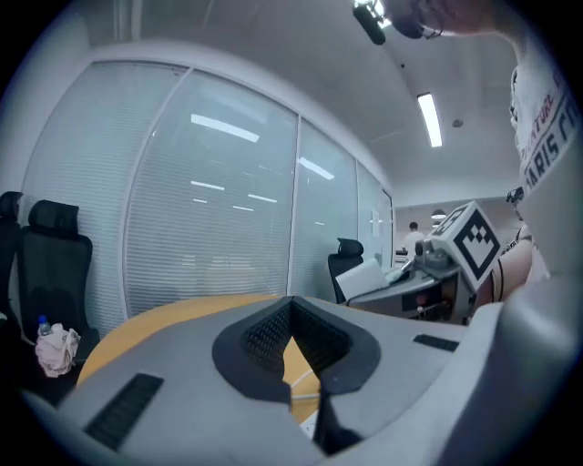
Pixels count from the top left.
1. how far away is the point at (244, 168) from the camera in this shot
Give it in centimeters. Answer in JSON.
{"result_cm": 86.7}
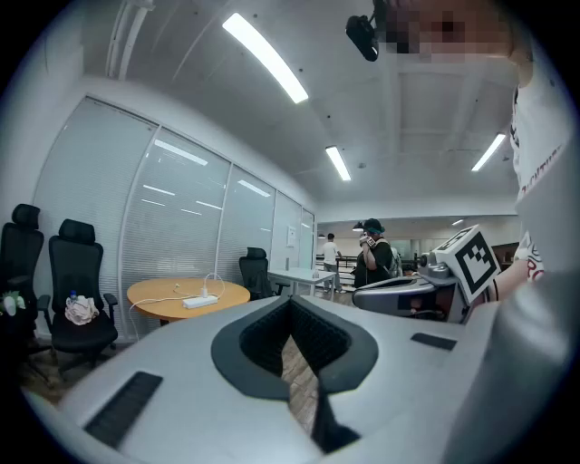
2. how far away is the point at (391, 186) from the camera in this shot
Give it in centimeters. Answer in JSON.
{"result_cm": 347.0}
